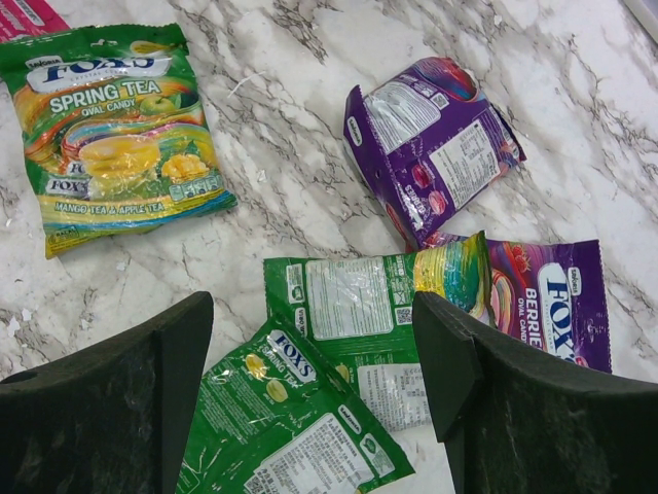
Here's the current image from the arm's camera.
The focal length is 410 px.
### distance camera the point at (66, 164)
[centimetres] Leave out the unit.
27.2

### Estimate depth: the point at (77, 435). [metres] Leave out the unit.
0.067

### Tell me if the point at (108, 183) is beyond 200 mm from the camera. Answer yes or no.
Yes.

